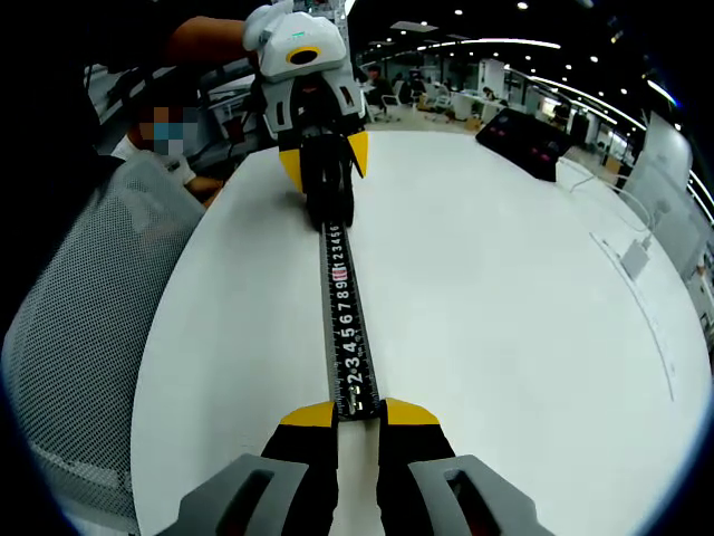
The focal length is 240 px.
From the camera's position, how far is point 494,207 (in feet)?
0.80

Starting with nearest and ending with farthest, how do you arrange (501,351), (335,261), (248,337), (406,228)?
(501,351) → (248,337) → (335,261) → (406,228)

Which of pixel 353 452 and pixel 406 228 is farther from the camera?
pixel 406 228

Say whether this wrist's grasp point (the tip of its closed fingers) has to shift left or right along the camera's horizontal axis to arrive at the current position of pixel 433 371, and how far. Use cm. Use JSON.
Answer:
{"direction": "right", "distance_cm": 4.2}

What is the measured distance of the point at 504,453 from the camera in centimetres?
9.4

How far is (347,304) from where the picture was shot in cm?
16.1

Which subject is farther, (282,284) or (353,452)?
(282,284)

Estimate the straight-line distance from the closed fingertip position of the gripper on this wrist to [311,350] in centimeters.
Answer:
4.8

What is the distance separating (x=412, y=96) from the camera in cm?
331.1

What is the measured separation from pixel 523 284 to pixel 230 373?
0.24 meters

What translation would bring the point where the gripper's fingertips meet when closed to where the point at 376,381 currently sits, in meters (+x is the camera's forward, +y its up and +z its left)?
(0.009, 0.003, -0.006)

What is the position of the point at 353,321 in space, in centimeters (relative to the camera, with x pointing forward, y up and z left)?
(15.2, -2.4, 0.4)

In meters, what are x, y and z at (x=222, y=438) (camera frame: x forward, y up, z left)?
(0.110, -0.100, 0.089)

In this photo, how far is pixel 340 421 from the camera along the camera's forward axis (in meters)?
0.12

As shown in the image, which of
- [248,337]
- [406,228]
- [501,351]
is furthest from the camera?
[406,228]

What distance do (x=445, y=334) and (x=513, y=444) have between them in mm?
92

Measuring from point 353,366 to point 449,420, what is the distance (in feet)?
0.22

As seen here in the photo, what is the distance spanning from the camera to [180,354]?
14.9cm

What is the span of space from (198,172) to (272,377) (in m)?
1.41

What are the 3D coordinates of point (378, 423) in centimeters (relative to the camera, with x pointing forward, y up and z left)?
(11.6, -7.8, -1.0)

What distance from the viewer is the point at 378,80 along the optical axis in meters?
3.00

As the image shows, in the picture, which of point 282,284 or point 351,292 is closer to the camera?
point 351,292

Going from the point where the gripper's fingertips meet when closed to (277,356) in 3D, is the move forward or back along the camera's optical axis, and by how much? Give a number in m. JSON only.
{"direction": "forward", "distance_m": 0.023}

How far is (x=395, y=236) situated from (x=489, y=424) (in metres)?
0.18

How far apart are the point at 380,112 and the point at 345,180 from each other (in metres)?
4.16

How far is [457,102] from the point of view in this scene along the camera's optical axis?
2799 millimetres

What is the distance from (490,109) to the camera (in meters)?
2.66
